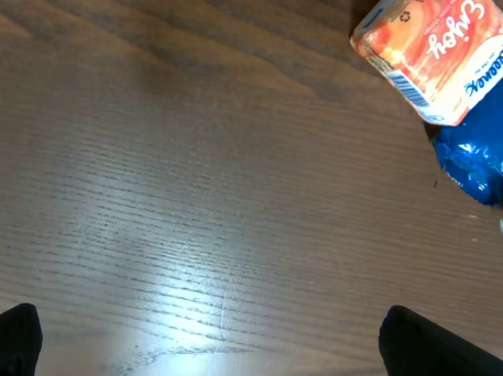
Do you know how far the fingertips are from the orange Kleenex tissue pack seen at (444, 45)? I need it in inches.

7.0

